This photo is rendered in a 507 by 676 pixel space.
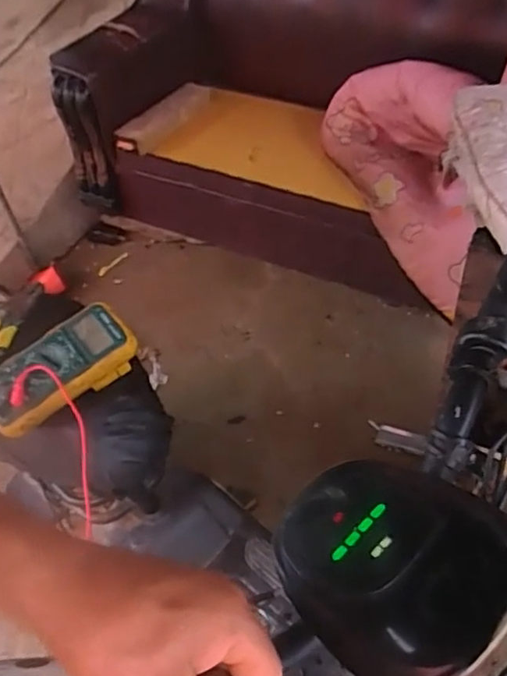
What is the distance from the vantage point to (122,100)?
186.3 cm

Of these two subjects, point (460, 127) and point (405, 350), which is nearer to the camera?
point (460, 127)

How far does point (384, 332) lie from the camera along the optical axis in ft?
5.842

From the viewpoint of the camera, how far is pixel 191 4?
2.056 m

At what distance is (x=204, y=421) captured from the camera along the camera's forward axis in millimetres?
1644

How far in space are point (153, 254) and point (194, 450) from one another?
808 millimetres

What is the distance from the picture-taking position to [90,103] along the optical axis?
71.87 inches

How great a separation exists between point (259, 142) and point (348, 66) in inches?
13.80

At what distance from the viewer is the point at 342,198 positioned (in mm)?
1619

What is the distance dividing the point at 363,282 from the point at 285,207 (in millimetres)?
289

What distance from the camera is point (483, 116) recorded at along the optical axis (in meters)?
0.706

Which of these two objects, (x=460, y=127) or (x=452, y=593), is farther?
(x=460, y=127)

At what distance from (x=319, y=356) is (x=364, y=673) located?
1.483 m

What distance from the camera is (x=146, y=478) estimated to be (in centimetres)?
75.9

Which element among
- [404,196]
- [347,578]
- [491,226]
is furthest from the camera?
[404,196]

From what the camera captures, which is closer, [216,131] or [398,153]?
[398,153]

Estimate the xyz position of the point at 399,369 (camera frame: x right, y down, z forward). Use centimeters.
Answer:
(40.3, 9.0, 165.1)

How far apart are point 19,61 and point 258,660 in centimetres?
278.7

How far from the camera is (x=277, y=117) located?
6.399 ft

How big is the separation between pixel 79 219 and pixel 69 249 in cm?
10.3

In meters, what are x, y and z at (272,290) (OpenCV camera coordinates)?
(0.064, -0.140, 1.948)

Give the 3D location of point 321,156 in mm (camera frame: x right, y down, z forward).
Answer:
(192, -488, 1762)

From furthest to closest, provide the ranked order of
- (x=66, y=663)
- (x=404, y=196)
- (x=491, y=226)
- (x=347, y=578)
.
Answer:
(x=404, y=196), (x=491, y=226), (x=347, y=578), (x=66, y=663)
